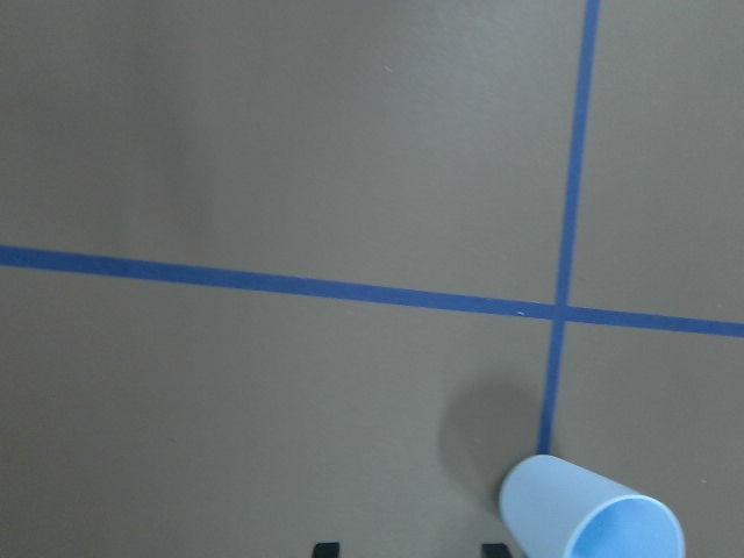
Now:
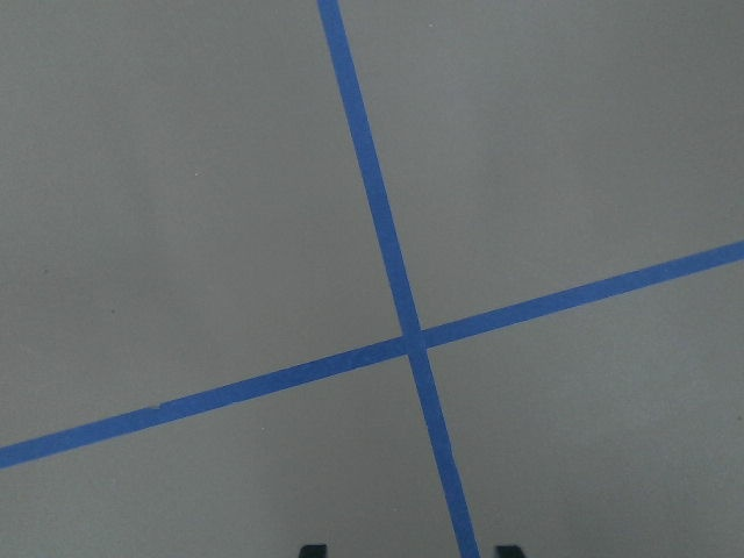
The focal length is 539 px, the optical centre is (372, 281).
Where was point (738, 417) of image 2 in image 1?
[168, 439]
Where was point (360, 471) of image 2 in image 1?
out of view
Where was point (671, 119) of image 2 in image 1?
[196, 127]
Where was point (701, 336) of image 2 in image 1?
[154, 346]
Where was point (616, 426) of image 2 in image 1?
[27, 403]
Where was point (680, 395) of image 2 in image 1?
[111, 396]
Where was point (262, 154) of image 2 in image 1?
out of view
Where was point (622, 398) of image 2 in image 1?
[44, 377]
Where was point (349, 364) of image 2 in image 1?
out of view
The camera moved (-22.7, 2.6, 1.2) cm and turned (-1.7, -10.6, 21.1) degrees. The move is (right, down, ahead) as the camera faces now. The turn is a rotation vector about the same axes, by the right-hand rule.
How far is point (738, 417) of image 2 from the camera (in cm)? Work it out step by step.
Same point in image 1: (168, 439)
Lens distortion: small
With the camera's turn undone = (168, 439) rotated by (1.7, 10.6, -21.1) degrees = (338, 458)
Parallax in x = 338 - 738 = -400 px
Pixels from centre = 338 - 372 = -34 px
Depth = (focal length * move right - pixels from centre * move ahead) / parallax = (539 * (-22.7) - (-34) * 1.2) / (-400) = (-12235.3 - (-40.8)) / (-400) = -12194.5 / (-400) = 30.5 cm
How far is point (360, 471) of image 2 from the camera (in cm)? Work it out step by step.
Same point in image 1: out of view, so can't triangulate
Depth by eye ≈ 28.3 cm
